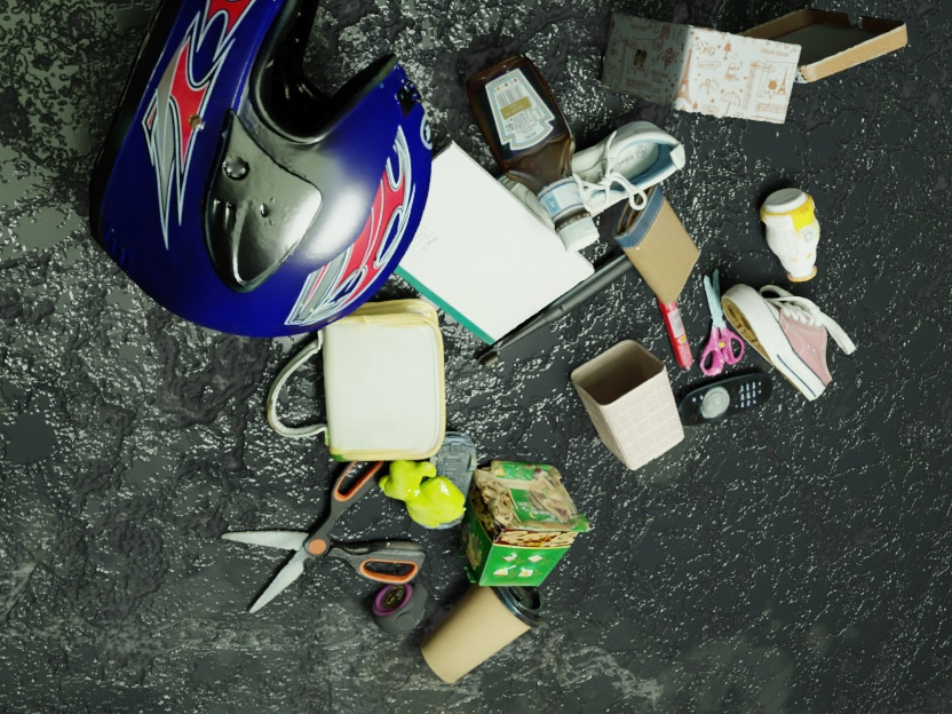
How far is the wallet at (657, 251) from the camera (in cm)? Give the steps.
Edges: (623, 208), (680, 295)
True size across the view ≈ 11.5 cm
Apparent size = √((680 − 623)² + (295 − 208)²) = 104 px
Focal length ≈ 1050 px
Distance from the camera = focal length × true size / apparent size = 1050 × 11.5 / 104 = 116.1 cm
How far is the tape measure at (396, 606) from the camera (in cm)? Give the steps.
Edges: (370, 609), (426, 609)
True size across the view ≈ 6.2 cm
Apparent size = 426 − 370 = 56 px
Distance from the camera = focal length × true size / apparent size = 1050 × 6.2 / 56 = 116.2 cm
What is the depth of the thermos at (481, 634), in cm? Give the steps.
Edges: (427, 664), (536, 588)
True size across the view ≈ 15.5 cm
Apparent size = √((536 − 427)² + (664 − 588)²) = 133 px
Distance from the camera = focal length × true size / apparent size = 1050 × 15.5 / 133 = 122.4 cm
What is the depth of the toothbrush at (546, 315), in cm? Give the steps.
Edges: (481, 364), (629, 259)
True size across the view ≈ 20.1 cm
Apparent size = √((629 − 481)² + (364 − 259)²) = 181 px
Distance from the camera = focal length × true size / apparent size = 1050 × 20.1 / 181 = 116.6 cm
